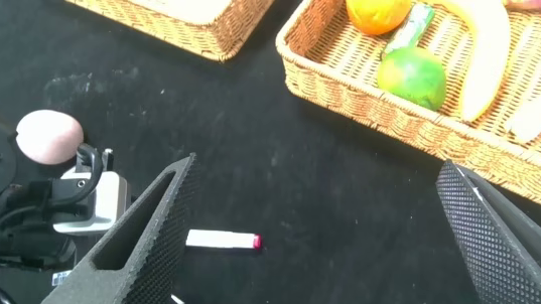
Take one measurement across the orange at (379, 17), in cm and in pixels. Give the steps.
Actual size ~ 6.3 cm
Edge pixels: (350, 17), (405, 17)
Apparent size = 405 - 350 = 55 px
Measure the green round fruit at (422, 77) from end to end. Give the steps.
Actual size ~ 6.6 cm
Edge pixels: (383, 60), (445, 87)
Apparent size = sqrt((445 - 383)**2 + (87 - 60)**2) = 68 px
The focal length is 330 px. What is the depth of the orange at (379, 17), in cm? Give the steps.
Distance from the camera = focal length * actual size / apparent size = 330 * 6.3 / 55 = 37.8 cm
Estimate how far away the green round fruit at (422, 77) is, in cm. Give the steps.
Distance from the camera = focal length * actual size / apparent size = 330 * 6.6 / 68 = 32.0 cm
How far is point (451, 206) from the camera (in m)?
0.121
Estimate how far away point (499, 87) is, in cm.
33.6
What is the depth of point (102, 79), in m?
0.457
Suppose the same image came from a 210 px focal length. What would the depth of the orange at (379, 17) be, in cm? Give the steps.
Distance from the camera = focal length * actual size / apparent size = 210 * 6.3 / 55 = 24.1 cm
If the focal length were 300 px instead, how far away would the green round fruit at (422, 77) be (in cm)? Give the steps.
Distance from the camera = focal length * actual size / apparent size = 300 * 6.6 / 68 = 29.1 cm
